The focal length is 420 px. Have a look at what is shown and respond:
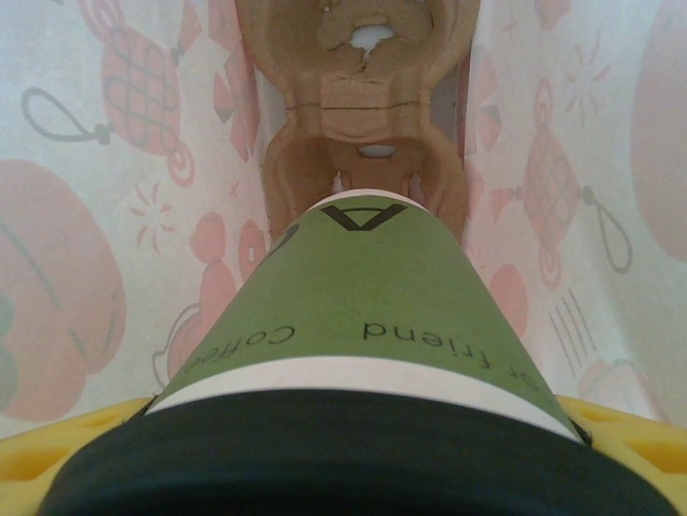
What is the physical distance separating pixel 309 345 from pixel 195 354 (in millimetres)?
23

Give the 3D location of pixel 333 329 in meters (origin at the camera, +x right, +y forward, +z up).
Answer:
(-0.001, 0.066, -0.011)

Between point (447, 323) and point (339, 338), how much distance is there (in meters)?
0.019

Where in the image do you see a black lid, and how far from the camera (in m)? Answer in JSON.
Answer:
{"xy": [355, 472], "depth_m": 0.046}

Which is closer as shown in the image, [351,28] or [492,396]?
[492,396]

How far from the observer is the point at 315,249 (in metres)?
0.095

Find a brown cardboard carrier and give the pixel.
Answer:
[360, 108]

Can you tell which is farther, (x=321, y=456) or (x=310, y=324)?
(x=310, y=324)

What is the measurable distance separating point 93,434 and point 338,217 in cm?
7.1

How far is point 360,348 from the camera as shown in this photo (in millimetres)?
61

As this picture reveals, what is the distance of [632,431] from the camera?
0.233 feet

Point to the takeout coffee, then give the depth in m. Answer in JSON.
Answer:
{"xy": [370, 291], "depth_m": 0.077}

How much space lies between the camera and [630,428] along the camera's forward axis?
0.237 feet

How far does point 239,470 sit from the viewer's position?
47 mm

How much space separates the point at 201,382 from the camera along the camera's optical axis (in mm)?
61

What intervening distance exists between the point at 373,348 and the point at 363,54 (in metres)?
0.208

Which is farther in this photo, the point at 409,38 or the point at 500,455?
the point at 409,38

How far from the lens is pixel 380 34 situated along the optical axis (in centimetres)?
22.6

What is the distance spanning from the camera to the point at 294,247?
100 mm

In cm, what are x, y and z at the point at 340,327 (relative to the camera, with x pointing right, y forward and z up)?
(0.0, 6.7, -1.1)
